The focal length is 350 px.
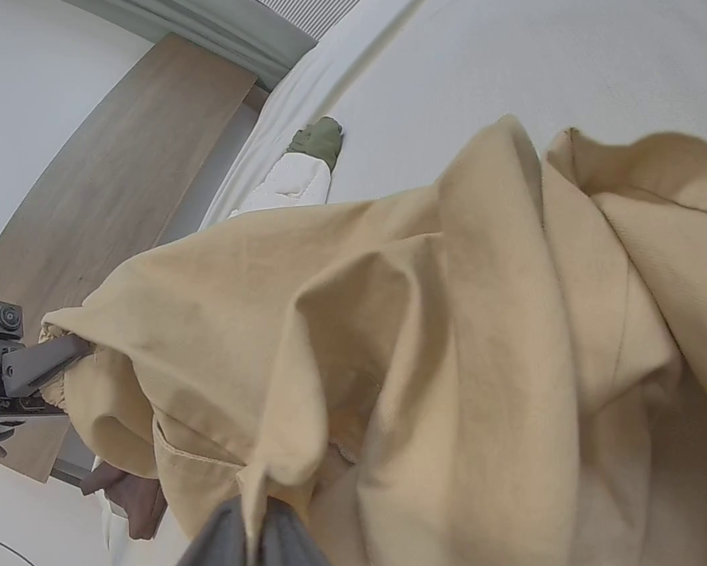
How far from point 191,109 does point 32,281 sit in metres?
0.742

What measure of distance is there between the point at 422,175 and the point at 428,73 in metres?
0.146

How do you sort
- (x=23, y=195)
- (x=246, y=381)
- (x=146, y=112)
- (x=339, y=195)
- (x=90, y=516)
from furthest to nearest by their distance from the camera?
(x=146, y=112) > (x=23, y=195) > (x=90, y=516) > (x=339, y=195) > (x=246, y=381)

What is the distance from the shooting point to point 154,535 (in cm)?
25.4

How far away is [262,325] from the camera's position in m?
0.164

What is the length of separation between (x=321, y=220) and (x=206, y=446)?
129mm

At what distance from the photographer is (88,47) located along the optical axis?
0.883 m

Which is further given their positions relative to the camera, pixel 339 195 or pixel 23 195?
pixel 23 195

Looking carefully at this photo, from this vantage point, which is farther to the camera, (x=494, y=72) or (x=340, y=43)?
(x=340, y=43)

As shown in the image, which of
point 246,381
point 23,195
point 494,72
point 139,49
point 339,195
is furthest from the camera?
point 139,49

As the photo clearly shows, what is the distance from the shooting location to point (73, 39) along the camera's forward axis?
85.0 centimetres

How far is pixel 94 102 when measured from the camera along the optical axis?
869 mm

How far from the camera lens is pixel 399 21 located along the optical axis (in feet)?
1.512

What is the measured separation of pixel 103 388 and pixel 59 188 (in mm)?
914

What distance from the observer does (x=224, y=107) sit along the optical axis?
1.088m

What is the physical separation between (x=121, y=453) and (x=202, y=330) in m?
0.081

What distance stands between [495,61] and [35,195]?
1013 millimetres

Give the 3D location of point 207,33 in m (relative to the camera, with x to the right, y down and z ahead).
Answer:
(-0.451, -0.900, 1.017)

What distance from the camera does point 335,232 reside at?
191mm

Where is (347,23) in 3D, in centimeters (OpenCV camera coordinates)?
(2.4, -67.3, 81.2)

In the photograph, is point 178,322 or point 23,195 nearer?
point 178,322

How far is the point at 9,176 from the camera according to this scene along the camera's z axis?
64.7cm

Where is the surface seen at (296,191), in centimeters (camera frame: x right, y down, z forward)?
(-5.5, -9.5, 35.4)
